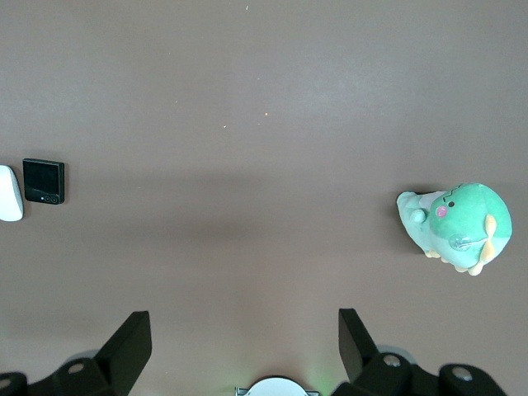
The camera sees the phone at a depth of 0.613 meters.
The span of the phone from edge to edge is 0.079 meters.
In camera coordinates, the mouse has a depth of 0.615 meters.
